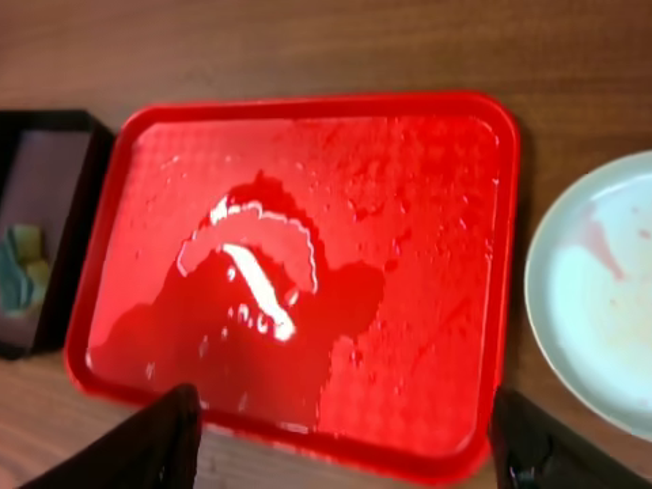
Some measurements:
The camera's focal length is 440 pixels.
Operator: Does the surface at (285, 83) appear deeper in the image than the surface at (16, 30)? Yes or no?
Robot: no
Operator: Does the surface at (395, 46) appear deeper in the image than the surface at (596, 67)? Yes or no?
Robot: yes
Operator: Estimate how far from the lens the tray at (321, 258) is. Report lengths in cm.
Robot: 38.0 centimeters
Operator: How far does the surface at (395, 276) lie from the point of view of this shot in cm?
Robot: 35.3 centimeters
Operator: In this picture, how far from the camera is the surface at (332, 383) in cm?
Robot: 35.4 centimeters
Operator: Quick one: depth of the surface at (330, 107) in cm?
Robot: 39.9 centimeters
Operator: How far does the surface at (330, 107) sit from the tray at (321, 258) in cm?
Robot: 13.8 centimeters
